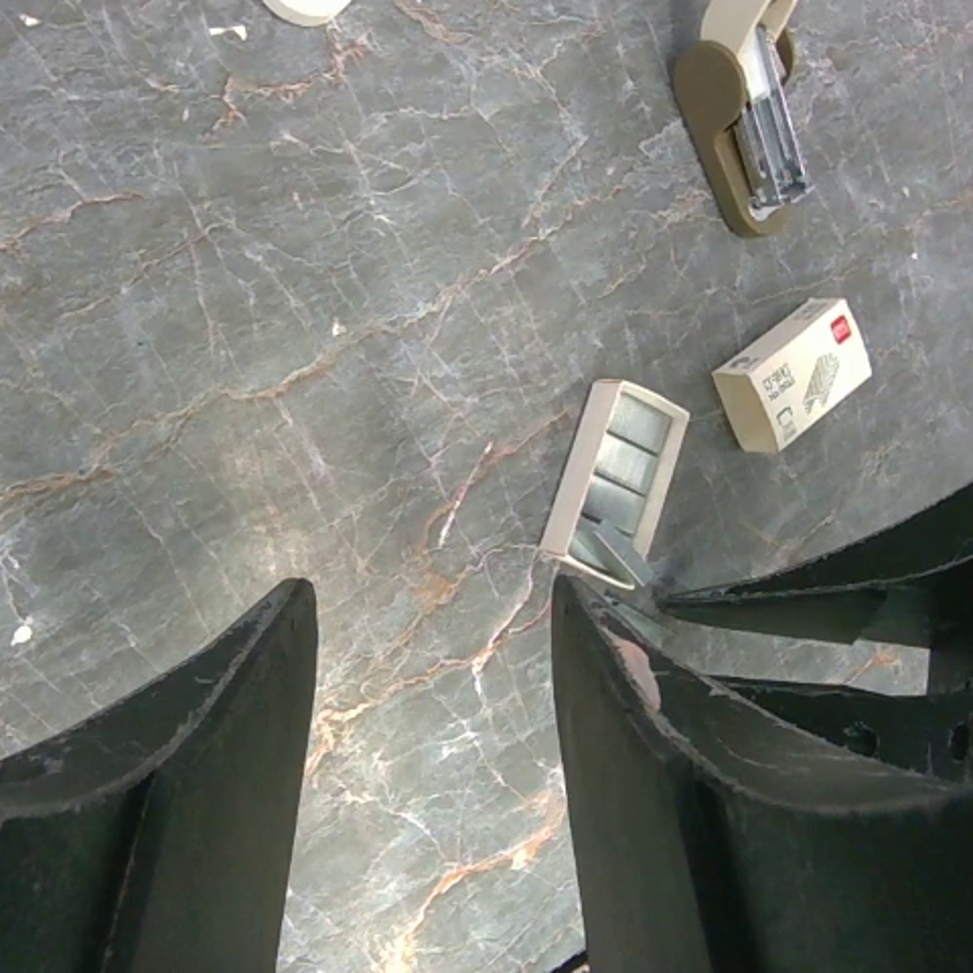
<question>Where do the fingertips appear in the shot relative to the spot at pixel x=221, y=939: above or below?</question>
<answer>In the shot, the fingertips are above the spot at pixel x=221, y=939.</answer>
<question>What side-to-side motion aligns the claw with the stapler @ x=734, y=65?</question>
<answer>89mm right or so.</answer>
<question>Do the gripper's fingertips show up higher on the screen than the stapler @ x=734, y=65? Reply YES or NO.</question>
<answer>NO.</answer>
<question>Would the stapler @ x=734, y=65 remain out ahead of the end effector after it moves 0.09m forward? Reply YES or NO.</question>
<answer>YES.</answer>
